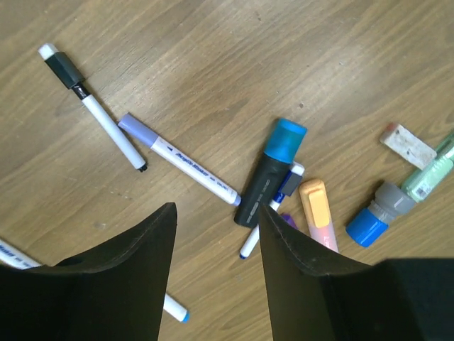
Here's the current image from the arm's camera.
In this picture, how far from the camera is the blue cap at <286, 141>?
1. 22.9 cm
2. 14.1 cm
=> 1.
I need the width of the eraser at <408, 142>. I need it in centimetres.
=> 2.1 cm.
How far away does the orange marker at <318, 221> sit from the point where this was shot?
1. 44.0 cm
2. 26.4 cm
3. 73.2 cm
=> 2.
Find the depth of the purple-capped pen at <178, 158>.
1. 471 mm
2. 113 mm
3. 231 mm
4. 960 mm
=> 3.
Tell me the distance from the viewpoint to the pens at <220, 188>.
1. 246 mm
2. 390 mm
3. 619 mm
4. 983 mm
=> 1.
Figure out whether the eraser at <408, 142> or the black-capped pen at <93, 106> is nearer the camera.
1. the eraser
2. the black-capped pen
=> 2.
